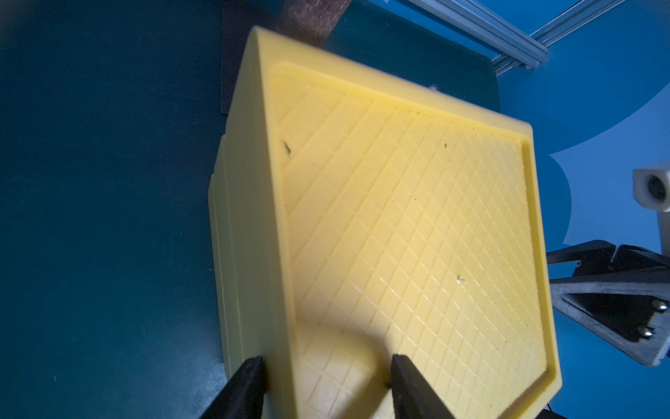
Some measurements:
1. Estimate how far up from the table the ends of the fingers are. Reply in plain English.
I'd estimate 20.6 centimeters.
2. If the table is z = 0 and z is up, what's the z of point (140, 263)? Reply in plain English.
It's 0.0 centimeters up.
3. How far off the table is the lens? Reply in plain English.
The camera is at 29.3 centimeters.
